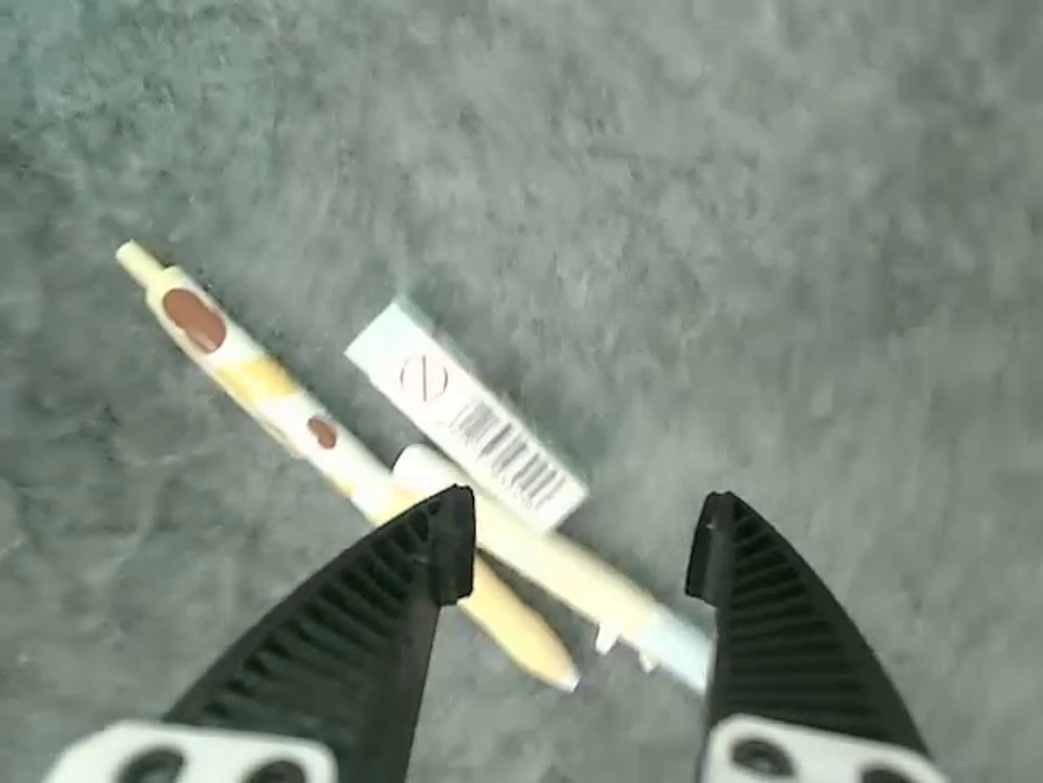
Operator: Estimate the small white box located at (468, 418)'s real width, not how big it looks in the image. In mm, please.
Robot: 18 mm
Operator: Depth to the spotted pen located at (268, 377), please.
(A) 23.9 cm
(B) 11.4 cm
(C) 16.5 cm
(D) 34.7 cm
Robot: (C) 16.5 cm
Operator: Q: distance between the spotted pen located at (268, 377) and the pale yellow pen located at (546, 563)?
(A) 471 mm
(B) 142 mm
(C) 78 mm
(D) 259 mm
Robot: (C) 78 mm
